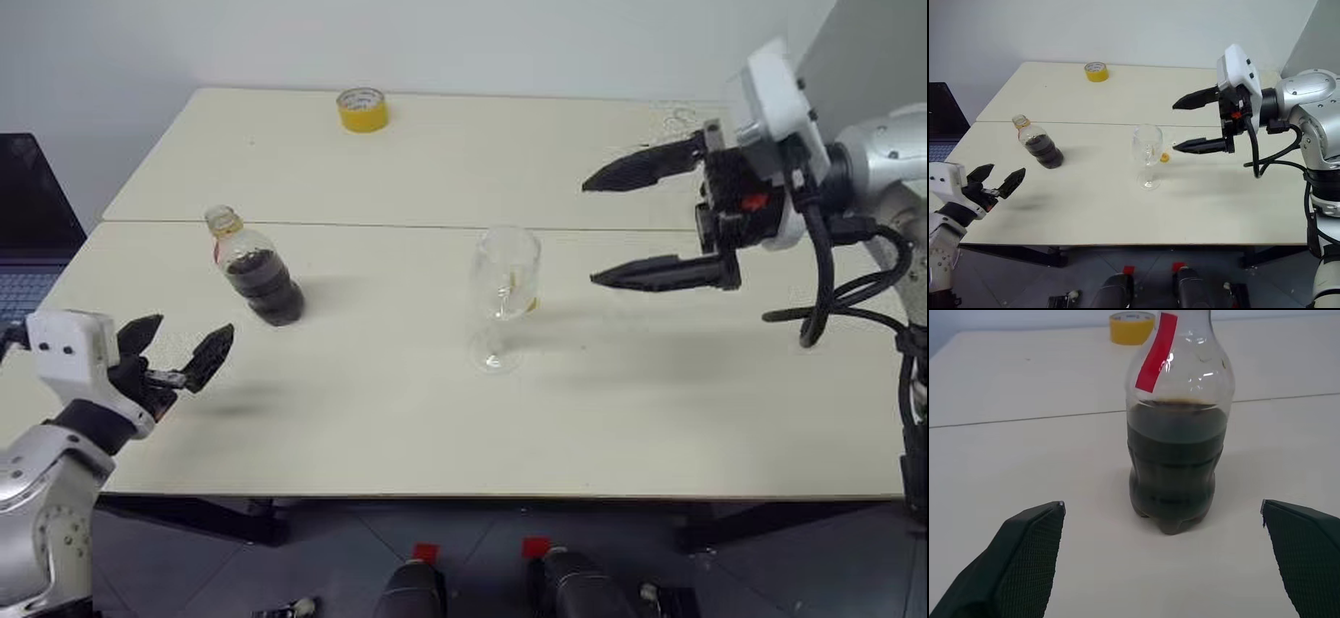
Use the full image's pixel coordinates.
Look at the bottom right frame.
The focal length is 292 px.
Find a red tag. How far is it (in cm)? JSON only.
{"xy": [1157, 353], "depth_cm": 15.4}
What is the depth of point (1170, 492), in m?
0.185
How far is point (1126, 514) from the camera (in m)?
0.226
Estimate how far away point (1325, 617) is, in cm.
6.9
